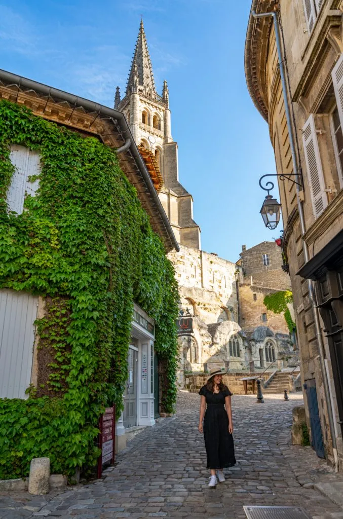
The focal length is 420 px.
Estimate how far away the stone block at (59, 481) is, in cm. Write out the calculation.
Endpoints: (49, 481), (67, 481)
Physical size: about 25.5 cm
Size in pixels = 67 - 49 = 18 px
Depth = focal length * physical size / size in pixels = 420 * 25.5 / 18 = 595.0 cm
